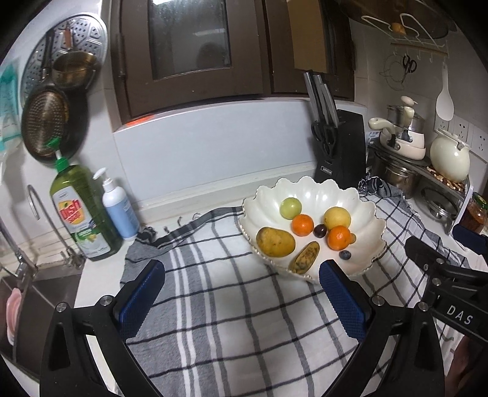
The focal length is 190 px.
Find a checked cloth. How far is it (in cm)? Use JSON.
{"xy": [227, 325], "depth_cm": 23.8}
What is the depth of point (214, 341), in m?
0.218
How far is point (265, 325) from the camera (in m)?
0.235
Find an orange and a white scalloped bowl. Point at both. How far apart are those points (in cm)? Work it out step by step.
Orange: at (302, 223), depth: about 35.1 cm
White scalloped bowl: at (317, 197), depth: about 42.5 cm
Offset in the image plane: about 8.5 cm
Depth offset = 42.5 - 35.1 = 7.4 cm
Straight-line distance = sqrt(offset in the image plane^2 + depth offset^2) = sqrt(8.5^2 + 7.4^2) = 11.3 cm
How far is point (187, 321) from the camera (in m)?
0.244
